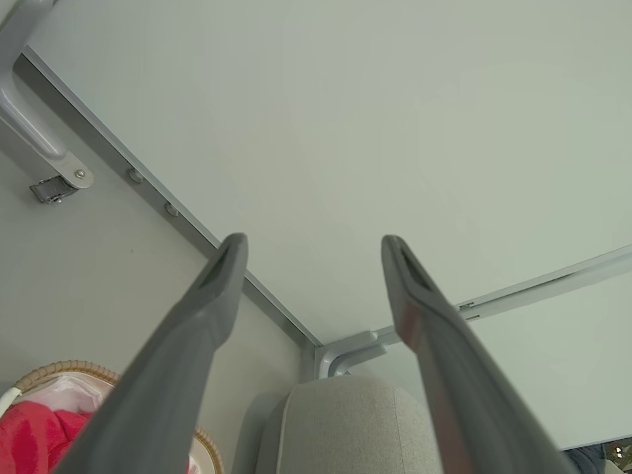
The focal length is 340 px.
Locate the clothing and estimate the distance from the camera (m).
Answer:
(16, 444), 0.277 m

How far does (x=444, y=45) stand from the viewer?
48.1 cm

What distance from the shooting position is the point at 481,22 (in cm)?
45.7

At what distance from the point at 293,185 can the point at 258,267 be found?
9.62 inches

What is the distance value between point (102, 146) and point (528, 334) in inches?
44.24

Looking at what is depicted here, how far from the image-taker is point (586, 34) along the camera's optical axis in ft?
1.50

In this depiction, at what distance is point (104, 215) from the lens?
1.996ft

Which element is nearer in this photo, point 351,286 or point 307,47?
point 307,47

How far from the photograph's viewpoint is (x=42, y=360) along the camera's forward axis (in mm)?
437

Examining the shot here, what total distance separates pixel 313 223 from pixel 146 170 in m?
0.35

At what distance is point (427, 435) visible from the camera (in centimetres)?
58.2

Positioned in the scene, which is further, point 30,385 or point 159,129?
point 159,129

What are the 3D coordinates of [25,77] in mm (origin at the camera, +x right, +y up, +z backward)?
(-519, 285, -547)

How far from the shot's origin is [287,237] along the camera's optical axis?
731mm

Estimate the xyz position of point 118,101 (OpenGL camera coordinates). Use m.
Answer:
(-0.343, 0.237, -0.555)

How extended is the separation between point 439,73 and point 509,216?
33.3cm

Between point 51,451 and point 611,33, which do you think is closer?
point 51,451

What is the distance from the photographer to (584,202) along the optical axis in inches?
25.23
